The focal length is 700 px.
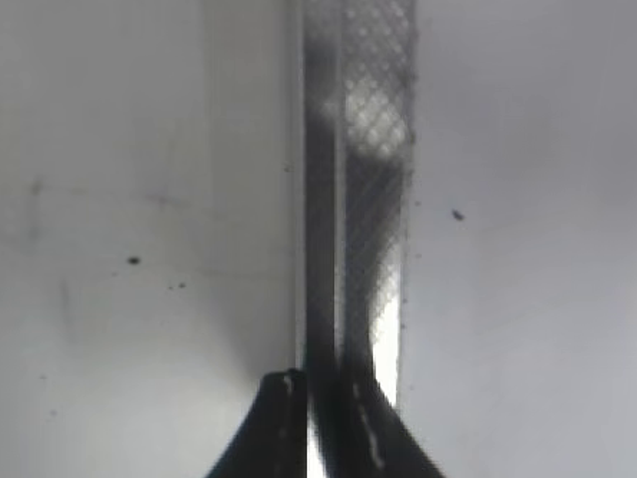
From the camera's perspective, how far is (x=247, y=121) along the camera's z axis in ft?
0.370

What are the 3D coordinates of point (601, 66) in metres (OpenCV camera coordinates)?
(0.046, -0.028, 0.116)

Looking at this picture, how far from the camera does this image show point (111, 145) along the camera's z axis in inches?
4.41

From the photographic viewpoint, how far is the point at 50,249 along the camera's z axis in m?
0.117

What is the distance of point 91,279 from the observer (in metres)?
0.120

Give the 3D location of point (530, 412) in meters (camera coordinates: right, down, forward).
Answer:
(0.041, 0.034, 0.139)

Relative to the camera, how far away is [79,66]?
107 mm

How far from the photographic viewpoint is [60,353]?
12.2cm

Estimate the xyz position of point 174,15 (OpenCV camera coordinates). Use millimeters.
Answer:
(-22, -34, 106)

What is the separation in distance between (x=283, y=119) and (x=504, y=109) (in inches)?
1.42

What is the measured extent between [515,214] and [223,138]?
5.2 centimetres

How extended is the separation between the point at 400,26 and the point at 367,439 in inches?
2.40

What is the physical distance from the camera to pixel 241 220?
0.390ft

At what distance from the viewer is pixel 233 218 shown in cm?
11.9

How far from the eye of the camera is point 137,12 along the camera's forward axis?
0.105 m

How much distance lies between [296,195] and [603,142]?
0.052 metres

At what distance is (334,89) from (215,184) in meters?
0.025

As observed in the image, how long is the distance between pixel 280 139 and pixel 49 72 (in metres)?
0.037
